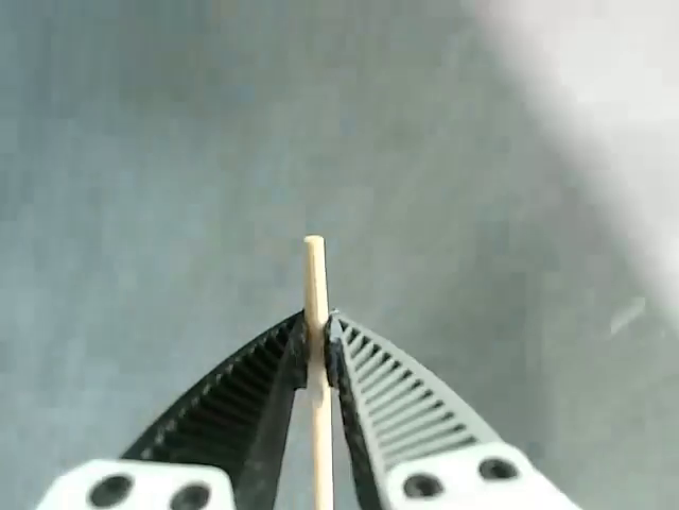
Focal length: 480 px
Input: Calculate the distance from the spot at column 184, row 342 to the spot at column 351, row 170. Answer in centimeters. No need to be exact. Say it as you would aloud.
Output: thirteen centimetres
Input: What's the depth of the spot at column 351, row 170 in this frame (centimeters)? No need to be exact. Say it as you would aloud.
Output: twenty-seven centimetres
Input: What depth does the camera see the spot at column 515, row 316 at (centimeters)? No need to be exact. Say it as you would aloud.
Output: thirty centimetres
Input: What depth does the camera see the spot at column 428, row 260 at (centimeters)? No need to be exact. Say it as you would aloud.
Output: twenty-eight centimetres
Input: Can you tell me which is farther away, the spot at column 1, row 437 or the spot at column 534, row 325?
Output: the spot at column 534, row 325
